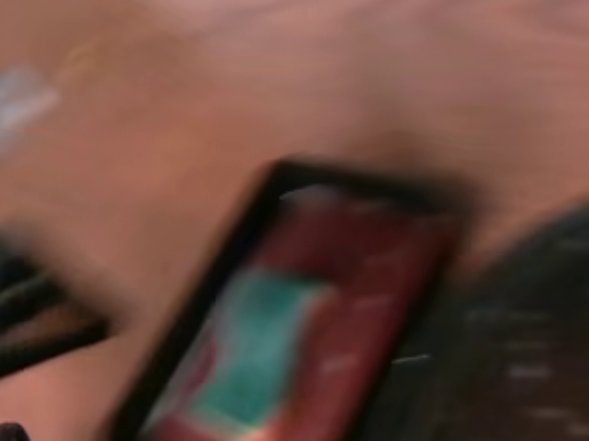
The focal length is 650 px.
**Who is nearer to the camera, the point at (140, 242) or the point at (128, 418)?**
The point at (128, 418) is closer.

**Who is nearer to the camera, the point at (434, 168) or the point at (10, 98)?**
The point at (10, 98) is closer.

**Who is nearer to the camera, the point at (494, 246) or the point at (332, 152)?**
The point at (494, 246) is closer.

**Could you tell me how far apart the point at (128, 418) and the point at (140, 242) really are?**
Somewhere around 0.203 m.

**distance from camera to the point at (552, 124)?**
The point at (552, 124) sits about 0.445 m away.

**Now find how far the point at (10, 98) is from the point at (332, 152).**
The distance is about 0.295 m.

